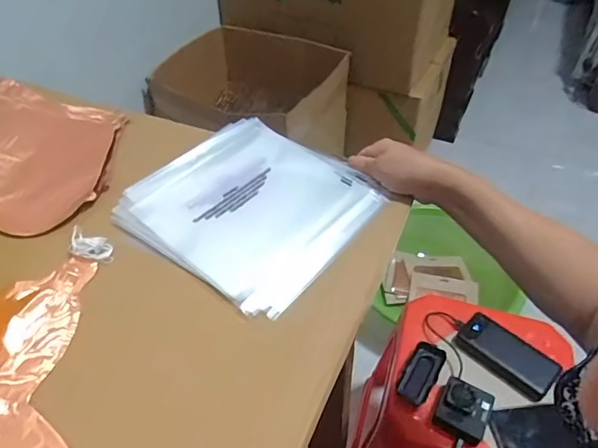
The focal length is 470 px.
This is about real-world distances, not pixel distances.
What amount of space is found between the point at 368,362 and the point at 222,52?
3.463 feet

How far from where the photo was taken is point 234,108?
1614mm

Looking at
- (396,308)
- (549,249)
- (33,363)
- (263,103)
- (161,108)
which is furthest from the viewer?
(263,103)

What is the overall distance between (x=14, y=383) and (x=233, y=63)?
4.251ft

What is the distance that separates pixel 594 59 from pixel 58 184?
8.596 feet

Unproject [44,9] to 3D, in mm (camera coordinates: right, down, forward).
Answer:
(-802, -676, 1465)

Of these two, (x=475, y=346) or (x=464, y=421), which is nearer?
(x=464, y=421)

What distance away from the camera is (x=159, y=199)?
517 millimetres

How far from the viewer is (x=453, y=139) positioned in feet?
6.98

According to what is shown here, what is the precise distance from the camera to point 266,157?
56.9 cm

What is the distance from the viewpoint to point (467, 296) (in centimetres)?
134.3

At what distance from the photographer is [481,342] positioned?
0.79 metres

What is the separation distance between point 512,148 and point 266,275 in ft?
6.79

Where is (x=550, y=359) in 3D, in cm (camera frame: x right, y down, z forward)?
(41.6, 22.4, 77.0)

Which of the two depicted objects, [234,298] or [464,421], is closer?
[234,298]

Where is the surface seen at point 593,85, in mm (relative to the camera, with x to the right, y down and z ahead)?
(1387, -652, 2190)

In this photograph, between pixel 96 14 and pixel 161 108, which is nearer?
pixel 161 108

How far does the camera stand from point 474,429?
0.67 meters

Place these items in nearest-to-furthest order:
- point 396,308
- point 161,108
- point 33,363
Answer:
1. point 33,363
2. point 161,108
3. point 396,308

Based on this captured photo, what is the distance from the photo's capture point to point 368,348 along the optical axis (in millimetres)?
1326

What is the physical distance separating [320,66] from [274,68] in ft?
0.49

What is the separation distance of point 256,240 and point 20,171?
32.2cm

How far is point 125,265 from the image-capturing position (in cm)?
48.3
